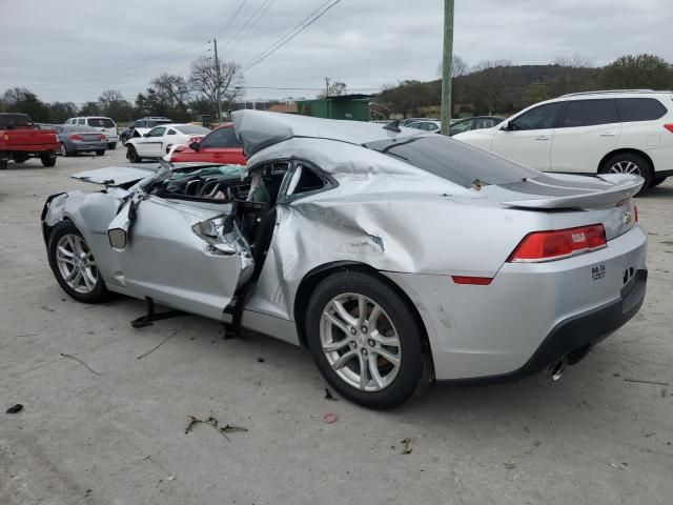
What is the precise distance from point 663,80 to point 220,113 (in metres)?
38.7

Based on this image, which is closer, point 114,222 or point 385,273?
point 385,273

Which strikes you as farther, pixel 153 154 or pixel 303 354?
pixel 153 154

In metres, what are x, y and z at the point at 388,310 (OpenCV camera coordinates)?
(0.25, 0.28, 2.72)

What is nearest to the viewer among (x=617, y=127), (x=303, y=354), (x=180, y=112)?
(x=303, y=354)

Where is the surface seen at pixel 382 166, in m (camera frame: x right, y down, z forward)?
(0.24, -0.46, 2.98)

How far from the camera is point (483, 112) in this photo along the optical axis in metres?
45.2

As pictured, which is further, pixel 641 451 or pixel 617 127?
pixel 617 127

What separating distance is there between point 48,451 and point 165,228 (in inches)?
62.8

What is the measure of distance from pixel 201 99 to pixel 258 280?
7002 centimetres

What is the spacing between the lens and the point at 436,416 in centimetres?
295

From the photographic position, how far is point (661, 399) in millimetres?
3045

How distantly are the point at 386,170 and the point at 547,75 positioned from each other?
43.7 m

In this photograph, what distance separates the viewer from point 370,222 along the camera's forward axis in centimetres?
279

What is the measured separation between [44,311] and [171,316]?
1197mm

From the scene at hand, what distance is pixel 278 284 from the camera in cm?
325

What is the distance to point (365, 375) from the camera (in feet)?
9.77

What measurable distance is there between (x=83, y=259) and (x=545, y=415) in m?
3.71

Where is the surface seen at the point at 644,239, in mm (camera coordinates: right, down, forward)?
(1680, -72, 3051)

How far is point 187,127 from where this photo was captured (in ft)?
64.2

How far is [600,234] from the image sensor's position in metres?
2.65

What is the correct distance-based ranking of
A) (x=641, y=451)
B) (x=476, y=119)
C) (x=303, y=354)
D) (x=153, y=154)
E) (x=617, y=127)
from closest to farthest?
(x=641, y=451), (x=303, y=354), (x=617, y=127), (x=476, y=119), (x=153, y=154)

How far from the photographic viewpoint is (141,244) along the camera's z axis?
155 inches
